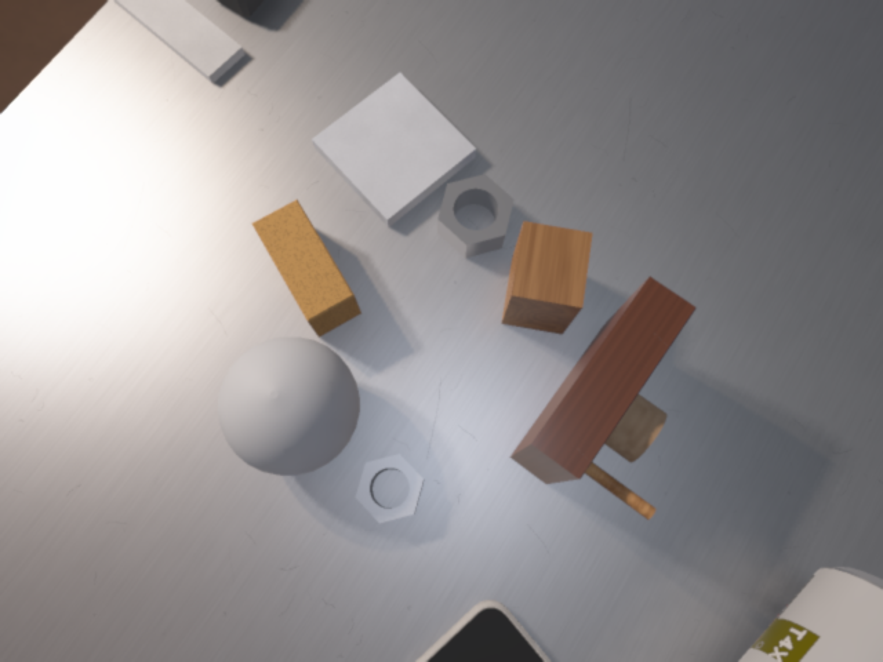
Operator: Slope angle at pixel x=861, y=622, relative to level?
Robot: 53°.
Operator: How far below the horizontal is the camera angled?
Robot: 76°.
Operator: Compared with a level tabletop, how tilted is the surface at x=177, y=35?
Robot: 0°.
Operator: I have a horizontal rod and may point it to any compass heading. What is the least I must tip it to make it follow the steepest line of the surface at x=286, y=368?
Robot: 23°.
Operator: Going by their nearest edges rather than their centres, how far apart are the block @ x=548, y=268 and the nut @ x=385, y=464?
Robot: 76 millimeters.
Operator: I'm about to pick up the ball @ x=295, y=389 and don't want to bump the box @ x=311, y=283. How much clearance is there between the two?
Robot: 8 millimeters.
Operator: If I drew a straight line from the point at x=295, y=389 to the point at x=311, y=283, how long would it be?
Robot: 57 millimeters.
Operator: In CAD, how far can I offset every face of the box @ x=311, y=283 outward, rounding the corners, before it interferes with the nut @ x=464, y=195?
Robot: 51 millimeters.
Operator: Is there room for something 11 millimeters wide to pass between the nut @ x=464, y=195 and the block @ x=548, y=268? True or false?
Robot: False.
